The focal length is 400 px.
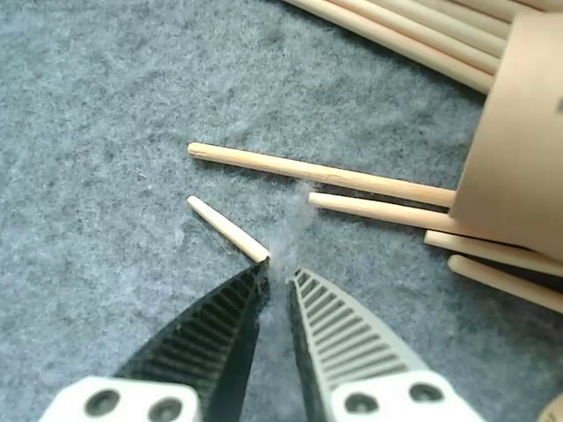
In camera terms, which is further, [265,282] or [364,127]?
[364,127]

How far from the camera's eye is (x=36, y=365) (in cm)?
15.6

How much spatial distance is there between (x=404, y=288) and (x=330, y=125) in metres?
0.062

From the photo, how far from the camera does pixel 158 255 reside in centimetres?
15.0

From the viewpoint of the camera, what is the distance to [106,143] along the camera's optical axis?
0.522 feet

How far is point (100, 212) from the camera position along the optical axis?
15.6 cm

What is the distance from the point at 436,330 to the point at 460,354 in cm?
1.0

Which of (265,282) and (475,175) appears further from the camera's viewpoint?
(265,282)

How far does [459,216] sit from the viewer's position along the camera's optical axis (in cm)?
10.3

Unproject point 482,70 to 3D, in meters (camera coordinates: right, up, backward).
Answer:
(0.066, 0.046, -0.130)

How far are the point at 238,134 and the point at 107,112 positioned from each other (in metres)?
0.056

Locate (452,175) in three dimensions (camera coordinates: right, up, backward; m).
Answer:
(0.058, 0.012, -0.134)

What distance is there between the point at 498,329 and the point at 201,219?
10.7 cm

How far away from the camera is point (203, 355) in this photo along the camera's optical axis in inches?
3.31

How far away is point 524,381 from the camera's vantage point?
0.123 meters

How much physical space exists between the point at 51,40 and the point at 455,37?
0.527ft

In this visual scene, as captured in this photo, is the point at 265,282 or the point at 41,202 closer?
the point at 265,282

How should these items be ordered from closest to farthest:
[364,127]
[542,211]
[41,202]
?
[542,211], [364,127], [41,202]

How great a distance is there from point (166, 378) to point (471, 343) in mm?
98

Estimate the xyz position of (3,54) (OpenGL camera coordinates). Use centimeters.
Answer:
(-12.2, 6.9, -17.4)

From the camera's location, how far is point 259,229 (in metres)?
0.144

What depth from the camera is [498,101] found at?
8.3 cm

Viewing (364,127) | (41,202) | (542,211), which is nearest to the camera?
(542,211)
